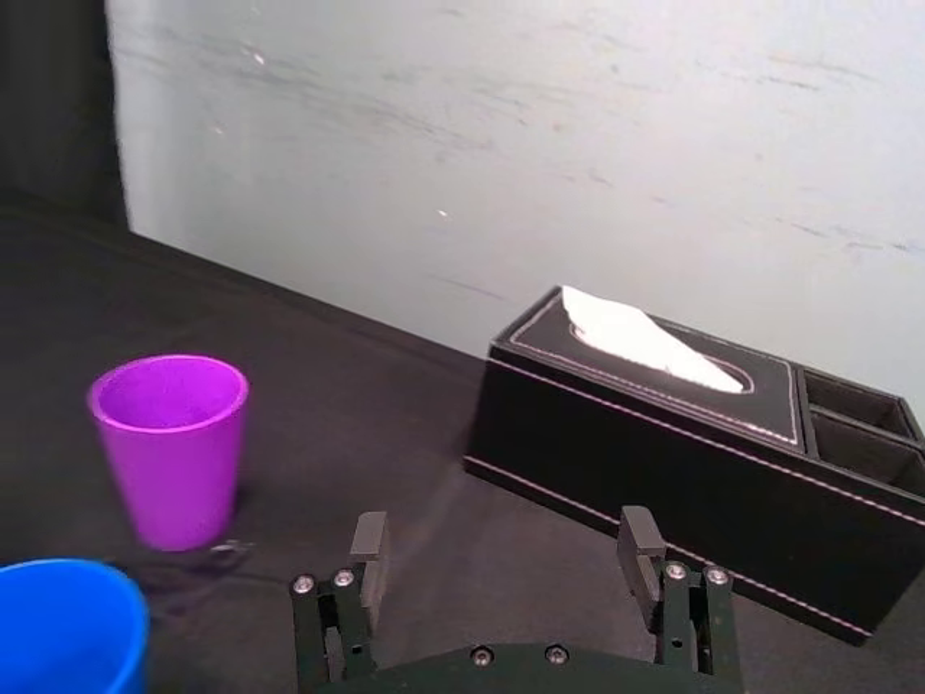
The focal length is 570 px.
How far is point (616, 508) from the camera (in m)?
0.329
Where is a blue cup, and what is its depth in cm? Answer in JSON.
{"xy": [72, 613], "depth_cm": 18.1}
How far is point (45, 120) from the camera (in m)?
0.784
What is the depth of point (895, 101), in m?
0.517
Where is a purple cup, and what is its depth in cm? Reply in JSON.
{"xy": [168, 412], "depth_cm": 29.3}
